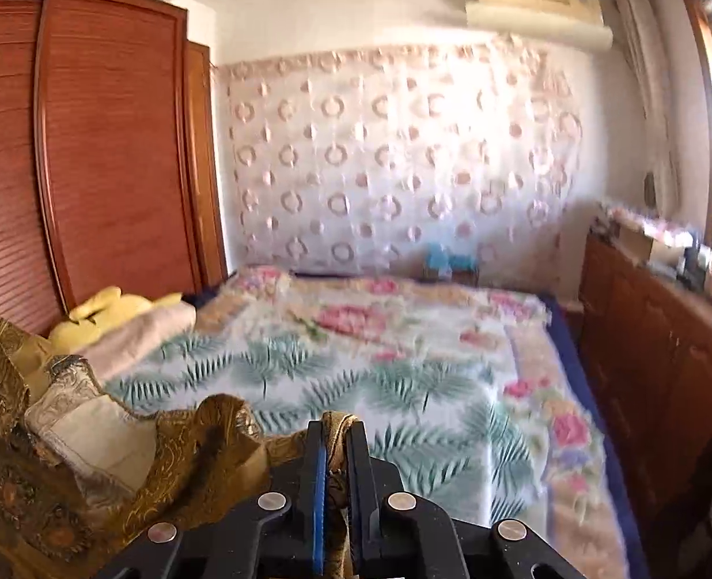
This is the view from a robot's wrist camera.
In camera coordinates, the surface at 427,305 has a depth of 1.37 metres.
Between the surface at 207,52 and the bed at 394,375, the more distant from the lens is the surface at 207,52.
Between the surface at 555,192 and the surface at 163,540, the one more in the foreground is the surface at 163,540.
